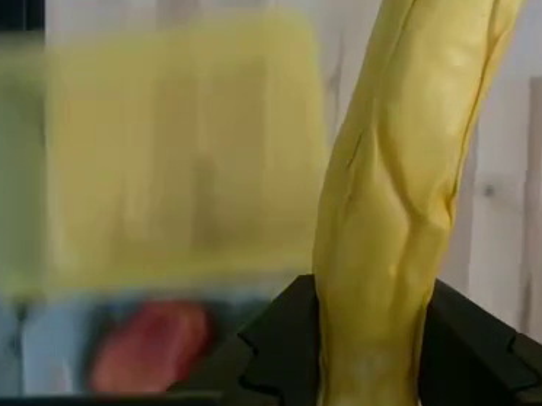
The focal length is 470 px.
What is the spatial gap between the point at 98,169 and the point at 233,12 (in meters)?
0.13

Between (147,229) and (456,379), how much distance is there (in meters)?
0.27

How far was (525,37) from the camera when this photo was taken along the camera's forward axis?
0.28 meters

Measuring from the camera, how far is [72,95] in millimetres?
321

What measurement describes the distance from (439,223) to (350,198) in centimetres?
1.7

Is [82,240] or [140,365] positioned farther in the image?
[82,240]

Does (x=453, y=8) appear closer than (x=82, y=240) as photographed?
Yes

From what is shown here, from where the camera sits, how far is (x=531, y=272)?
286mm

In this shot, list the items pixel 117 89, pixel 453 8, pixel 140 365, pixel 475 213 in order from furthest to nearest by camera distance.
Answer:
pixel 117 89 → pixel 475 213 → pixel 140 365 → pixel 453 8

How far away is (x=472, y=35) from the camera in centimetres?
8.0

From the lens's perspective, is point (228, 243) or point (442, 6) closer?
point (442, 6)

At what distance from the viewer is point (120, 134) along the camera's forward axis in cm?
31.8

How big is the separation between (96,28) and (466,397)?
319mm

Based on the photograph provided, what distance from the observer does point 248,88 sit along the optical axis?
1.006 ft

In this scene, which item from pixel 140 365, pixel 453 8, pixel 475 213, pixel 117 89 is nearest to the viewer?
pixel 453 8

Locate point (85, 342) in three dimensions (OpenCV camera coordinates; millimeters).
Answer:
(-119, 91, 320)

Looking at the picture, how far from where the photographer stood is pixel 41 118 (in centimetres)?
32.1

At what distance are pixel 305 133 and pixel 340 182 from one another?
0.22 meters

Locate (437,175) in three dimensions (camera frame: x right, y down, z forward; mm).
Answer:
(30, -5, 82)

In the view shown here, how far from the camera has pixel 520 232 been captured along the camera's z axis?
11.27 inches

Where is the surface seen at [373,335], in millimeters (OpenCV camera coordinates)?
(19, 25, 86)

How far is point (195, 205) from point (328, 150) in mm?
92

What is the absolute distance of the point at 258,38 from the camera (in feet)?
1.00
